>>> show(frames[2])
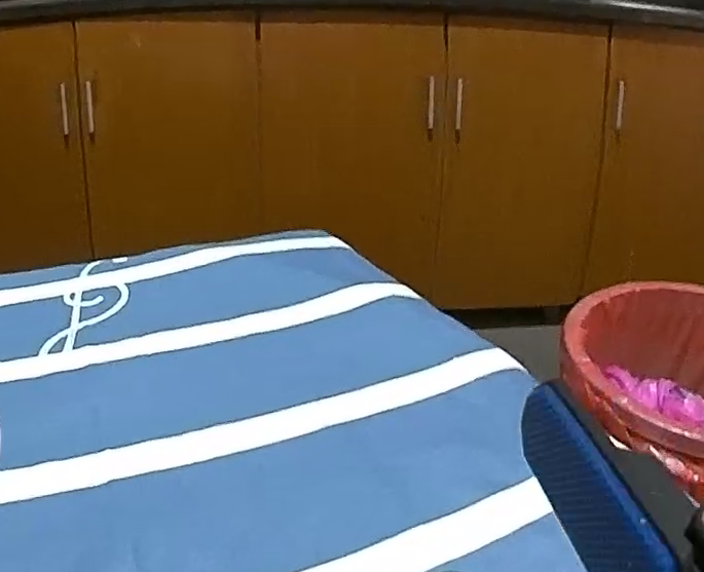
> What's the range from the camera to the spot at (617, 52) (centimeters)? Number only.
123.8
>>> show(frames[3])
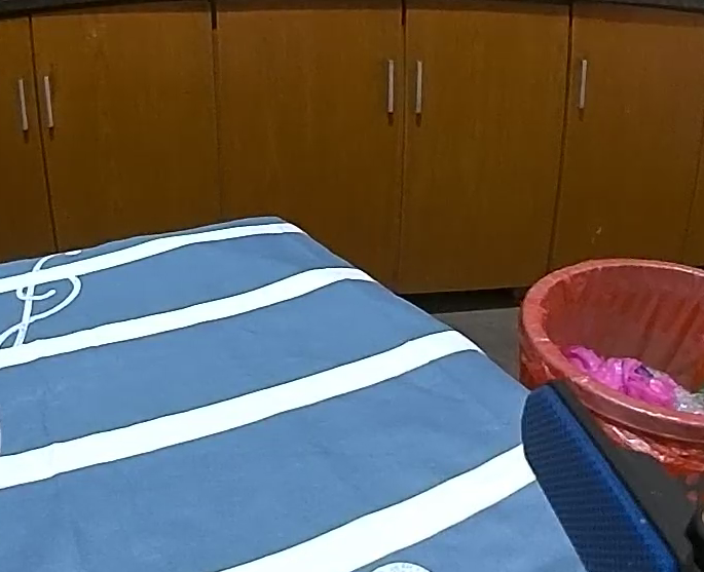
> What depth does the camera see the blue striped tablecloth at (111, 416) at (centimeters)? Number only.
38.3
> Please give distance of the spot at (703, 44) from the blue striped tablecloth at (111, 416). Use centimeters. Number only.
149.9
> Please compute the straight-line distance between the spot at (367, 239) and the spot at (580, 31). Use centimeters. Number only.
66.5
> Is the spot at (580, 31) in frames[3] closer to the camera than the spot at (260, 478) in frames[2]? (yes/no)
No
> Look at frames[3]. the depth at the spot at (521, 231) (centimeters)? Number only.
144.3
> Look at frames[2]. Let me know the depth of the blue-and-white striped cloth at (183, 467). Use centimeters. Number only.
36.0
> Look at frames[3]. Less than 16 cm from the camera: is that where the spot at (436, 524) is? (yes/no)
No
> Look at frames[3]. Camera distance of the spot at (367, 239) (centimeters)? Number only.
140.0
